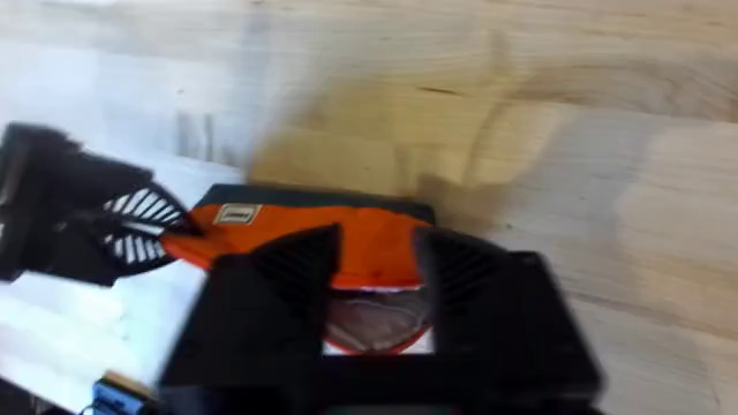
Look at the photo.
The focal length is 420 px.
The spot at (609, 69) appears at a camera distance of 0.29 metres.
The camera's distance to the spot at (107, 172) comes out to 0.29 metres.
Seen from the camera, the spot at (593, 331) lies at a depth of 0.31 metres.
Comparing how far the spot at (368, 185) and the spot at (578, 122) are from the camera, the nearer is the spot at (578, 122).
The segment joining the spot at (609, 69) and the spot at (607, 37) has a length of 0.02 metres.
